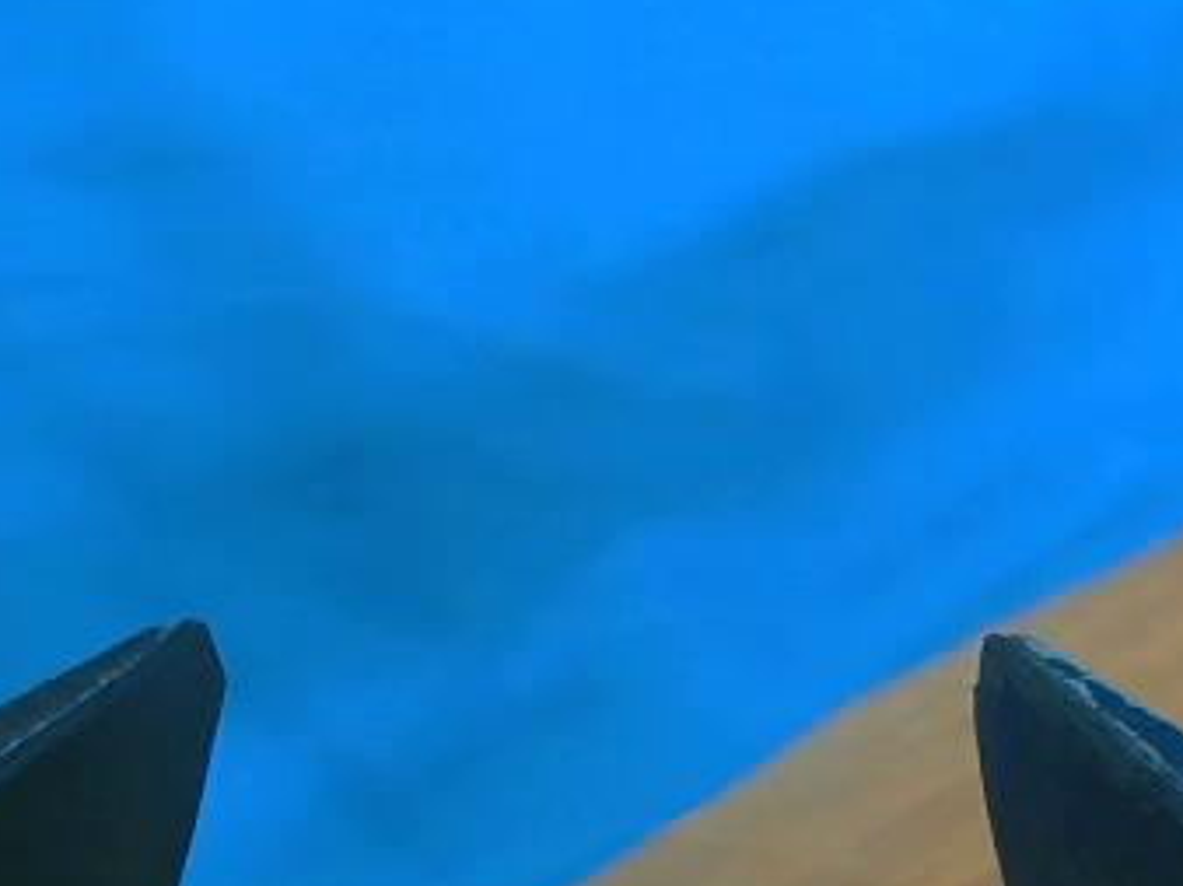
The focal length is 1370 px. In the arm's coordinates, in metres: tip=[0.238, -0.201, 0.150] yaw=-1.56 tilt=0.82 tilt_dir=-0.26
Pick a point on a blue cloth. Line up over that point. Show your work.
Blue cloth: pixel (568, 162)
Spot straight below the gripper: (455, 537)
Offset right in the picture ~ 0.018 m
Offset up in the picture ~ 0.066 m
Picture right, in the arm's axes = (cos(yaw), sin(yaw)) = (cos(-1.56), sin(-1.56)) = (0.011, -1.000)
Picture up, in the arm's axes = (-sin(yaw), cos(yaw)) = (1.000, 0.011)
Move = offset right * picture right + offset up * picture up = 0.018 * (0.011, -1.000) + 0.066 * (1.000, 0.011) = (0.066, -0.017) m
New position = tip + move = (0.238, -0.201) + (0.066, -0.017) = (0.304, -0.218) m
Distance to move = sqrt(0.066**2 + (-0.017)**2) = 0.068 m
Lined up before the move (within 0.02 m)? 0.068 >= 0.02, so no
